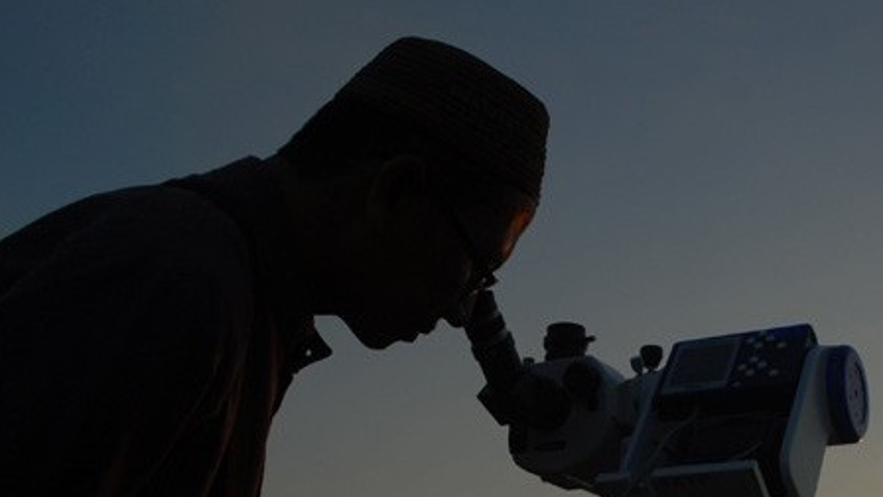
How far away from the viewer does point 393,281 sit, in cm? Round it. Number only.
139

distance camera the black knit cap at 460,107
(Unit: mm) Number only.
1388

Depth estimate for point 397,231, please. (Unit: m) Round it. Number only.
1.38

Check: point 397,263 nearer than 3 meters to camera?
yep

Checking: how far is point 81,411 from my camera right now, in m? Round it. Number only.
1.06

